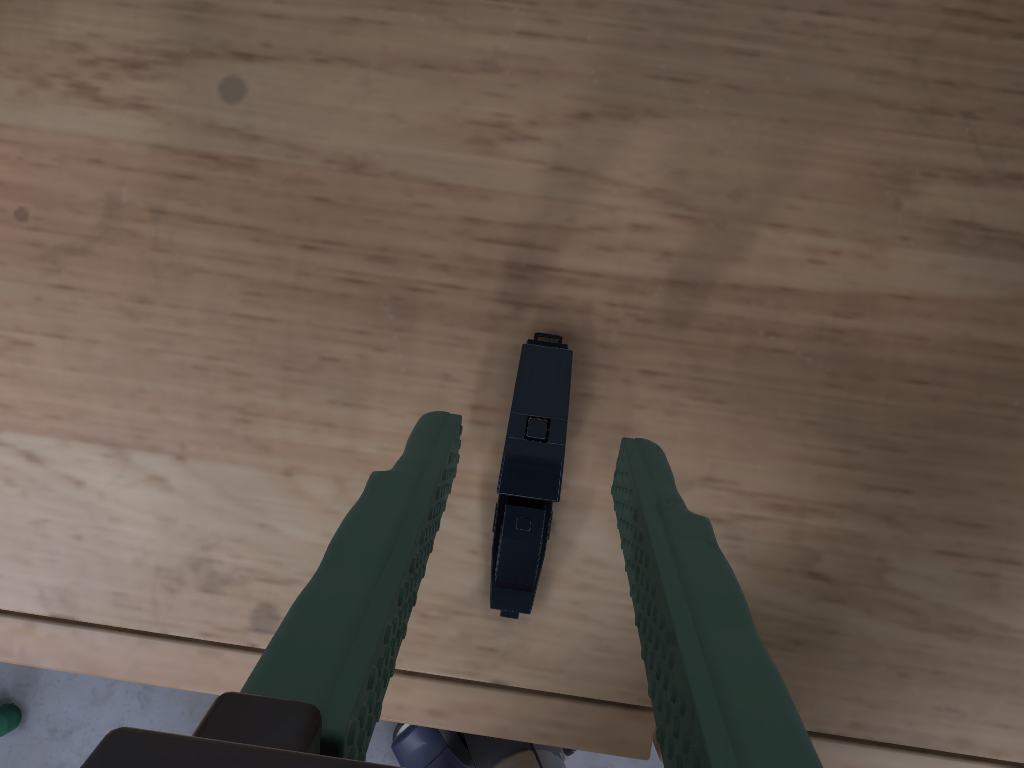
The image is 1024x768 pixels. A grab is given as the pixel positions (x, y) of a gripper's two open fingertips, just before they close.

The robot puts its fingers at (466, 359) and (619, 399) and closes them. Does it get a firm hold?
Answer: Yes

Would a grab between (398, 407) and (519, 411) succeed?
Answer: No

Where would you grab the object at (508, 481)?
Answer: [[477, 407], [598, 429]]

